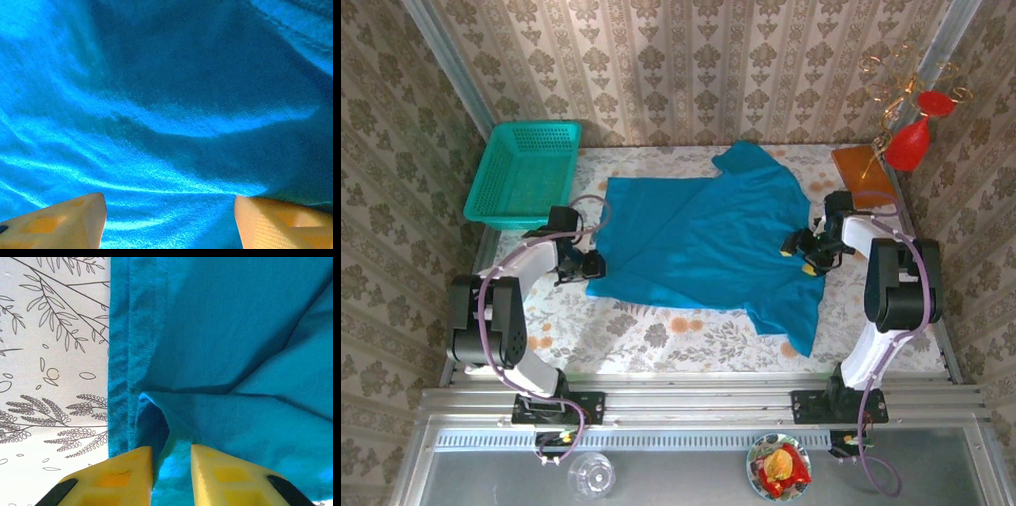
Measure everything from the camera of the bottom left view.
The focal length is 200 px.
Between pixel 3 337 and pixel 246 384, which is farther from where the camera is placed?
pixel 246 384

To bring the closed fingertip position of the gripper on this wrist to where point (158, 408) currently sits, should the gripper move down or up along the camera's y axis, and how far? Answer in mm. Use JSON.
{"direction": "up", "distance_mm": 20}

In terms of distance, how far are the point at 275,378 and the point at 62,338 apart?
4.67 inches

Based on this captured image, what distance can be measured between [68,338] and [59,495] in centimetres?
7.2

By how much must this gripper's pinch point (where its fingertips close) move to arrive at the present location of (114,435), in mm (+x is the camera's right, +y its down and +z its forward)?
(-32, -5, 19)

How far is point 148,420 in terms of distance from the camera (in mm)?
110

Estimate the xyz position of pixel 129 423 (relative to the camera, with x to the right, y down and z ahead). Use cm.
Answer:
(-2.1, 2.3, 11.0)

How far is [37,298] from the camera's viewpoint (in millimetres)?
94

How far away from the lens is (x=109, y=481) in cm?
7.0

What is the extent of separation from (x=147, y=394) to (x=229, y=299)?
6.8 cm

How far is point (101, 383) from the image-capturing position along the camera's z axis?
0.109 meters

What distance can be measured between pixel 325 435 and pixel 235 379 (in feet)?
0.260

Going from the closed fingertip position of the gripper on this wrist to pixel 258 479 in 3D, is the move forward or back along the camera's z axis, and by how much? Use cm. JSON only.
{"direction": "back", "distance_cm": 3.2}

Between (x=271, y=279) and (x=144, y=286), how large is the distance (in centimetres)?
7.2

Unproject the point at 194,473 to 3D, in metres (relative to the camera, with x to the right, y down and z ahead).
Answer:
(0.011, 0.038, 0.084)

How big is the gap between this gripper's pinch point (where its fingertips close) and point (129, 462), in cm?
2.5

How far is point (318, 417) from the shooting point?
5.19 inches

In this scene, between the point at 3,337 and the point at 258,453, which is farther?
the point at 258,453

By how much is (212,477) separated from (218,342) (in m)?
0.074

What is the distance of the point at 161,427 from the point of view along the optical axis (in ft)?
0.364

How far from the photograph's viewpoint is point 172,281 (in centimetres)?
10.4

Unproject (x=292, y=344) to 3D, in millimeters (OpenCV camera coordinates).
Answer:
(74, -22, 119)

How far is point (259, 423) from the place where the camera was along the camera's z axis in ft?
0.397

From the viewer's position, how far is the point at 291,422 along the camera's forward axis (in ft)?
0.417

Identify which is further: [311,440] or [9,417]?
[311,440]
